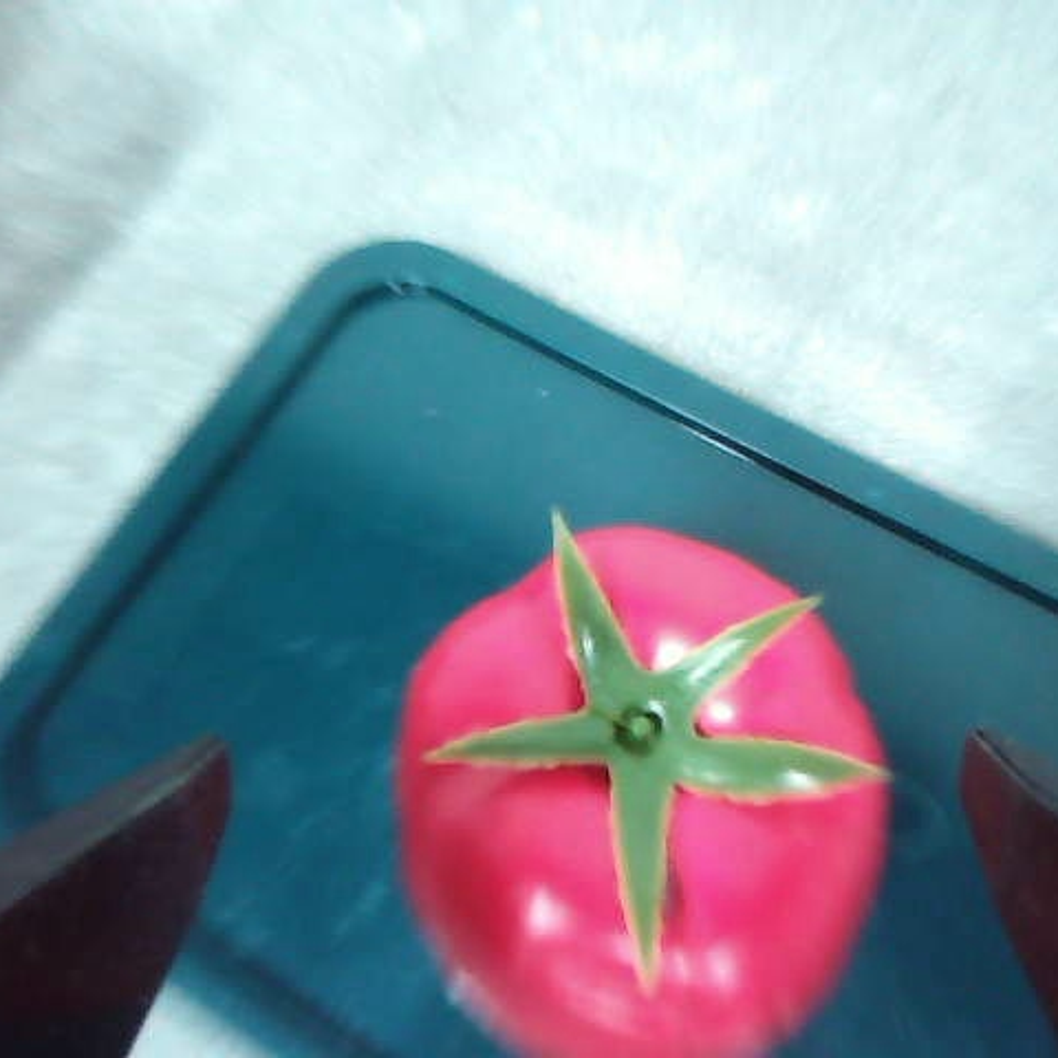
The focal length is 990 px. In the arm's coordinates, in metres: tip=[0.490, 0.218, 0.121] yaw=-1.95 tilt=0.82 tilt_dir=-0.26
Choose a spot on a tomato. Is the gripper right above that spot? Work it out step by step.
Tomato: at (642, 814)
Spot straight below the gripper: (609, 777)
Offset right in the image ≈ 0.004 m
Offset up in the image ≈ -0.005 m
Image right, in the arm's axes = (cos(yaw), sin(yaw)) = (cos(-1.95), sin(-1.95)) = (-0.370, -0.929)
Image up, in the arm's axes = (-sin(yaw), cos(yaw)) = (0.929, -0.370)
Move = offset right × image right + offset up × image up = 0.004 × (-0.370, -0.929) + (-0.005) × (0.929, -0.370) = (-0.006, -0.002) m
Goal = tip + move = (0.490, 0.218) + (-0.006, -0.002) = (0.484, 0.216) m
Distance to move = √((-0.006)² + (-0.002)²) = 0.006 m
Lined up (within 0.02 m)? 0.006 < 0.02, so yes
